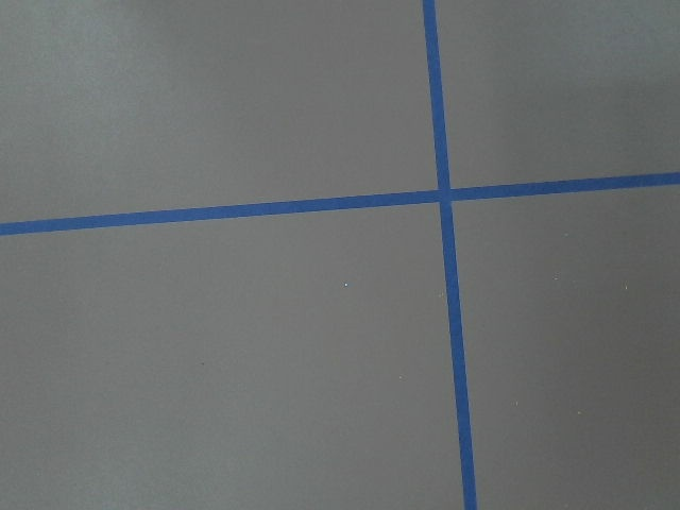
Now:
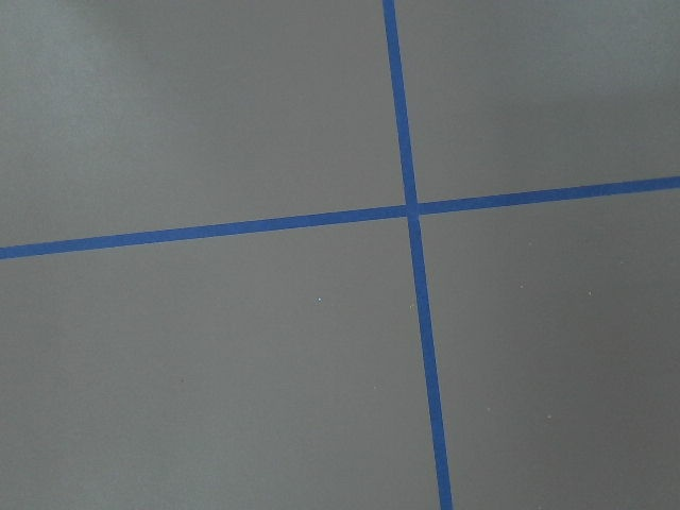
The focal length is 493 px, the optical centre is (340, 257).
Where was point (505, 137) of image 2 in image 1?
[543, 123]
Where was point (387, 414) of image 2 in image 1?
[412, 405]
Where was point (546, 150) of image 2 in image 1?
[586, 137]
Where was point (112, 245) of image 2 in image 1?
[133, 223]
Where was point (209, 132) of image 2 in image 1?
[237, 108]
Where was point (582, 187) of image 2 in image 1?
[622, 177]
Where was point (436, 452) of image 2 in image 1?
[461, 445]
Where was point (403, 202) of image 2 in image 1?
[435, 187]
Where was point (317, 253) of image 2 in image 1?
[344, 237]
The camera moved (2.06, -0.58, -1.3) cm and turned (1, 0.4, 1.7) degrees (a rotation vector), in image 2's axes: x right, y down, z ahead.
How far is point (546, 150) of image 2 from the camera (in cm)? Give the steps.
Same point in image 1: (586, 137)
Lens distortion: small
Corrected for the turn = (586, 137) rotated by (-1, -0.4, -1.7) degrees = (577, 139)
Shift in x = 577 − 546 = 31 px
Pixels from centre = 577 − 340 = 237 px
Depth = (focal length × move right − pixels from centre × move ahead) ÷ shift = (493 × 2.06 − 237 × (-1.3)) ÷ 31 = (1015.58 − (-308.1)) ÷ 31 = 1323.68 ÷ 31 = 42.7 cm
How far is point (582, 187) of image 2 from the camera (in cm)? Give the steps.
Same point in image 1: (622, 177)
Lens distortion: small
Corrected for the turn = (622, 177) rotated by (-1, -0.4, -1.7) degrees = (614, 178)
Shift in x = 614 − 582 = 32 px
Pixels from centre = 614 − 340 = 274 px
Depth = (focal length × move right − pixels from centre × move ahead) ÷ shift = (493 × 2.06 − 274 × (-1.3)) ÷ 32 = (1015.58 − (-356.2)) ÷ 32 = 1371.78 ÷ 32 = 42.9 cm
